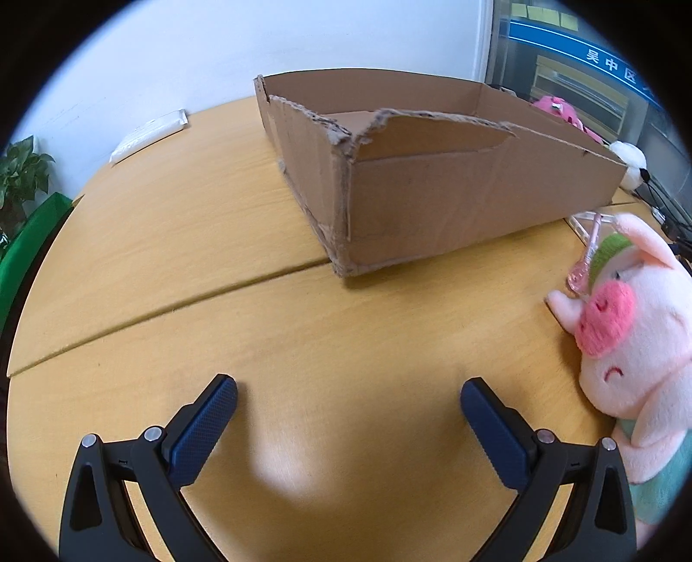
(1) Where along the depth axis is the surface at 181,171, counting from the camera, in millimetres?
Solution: 246 mm.
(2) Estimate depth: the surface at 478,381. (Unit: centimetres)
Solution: 9.8 cm.
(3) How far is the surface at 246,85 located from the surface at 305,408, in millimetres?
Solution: 852 mm.
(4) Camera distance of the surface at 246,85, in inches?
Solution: 21.6 in.
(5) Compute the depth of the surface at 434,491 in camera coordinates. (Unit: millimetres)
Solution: 84 mm.
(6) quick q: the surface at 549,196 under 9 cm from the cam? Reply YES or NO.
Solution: NO.
